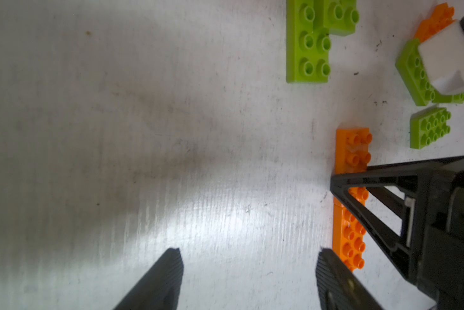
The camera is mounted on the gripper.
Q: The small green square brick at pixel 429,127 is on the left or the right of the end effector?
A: right
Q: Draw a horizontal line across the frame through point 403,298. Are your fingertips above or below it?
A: above
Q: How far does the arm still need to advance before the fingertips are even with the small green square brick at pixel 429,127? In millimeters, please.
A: 150 mm
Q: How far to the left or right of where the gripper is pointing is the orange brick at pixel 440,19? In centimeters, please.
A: right: 20.1 cm
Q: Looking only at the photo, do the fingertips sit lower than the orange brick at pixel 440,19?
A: yes
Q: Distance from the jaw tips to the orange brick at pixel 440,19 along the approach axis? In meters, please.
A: 0.189 m
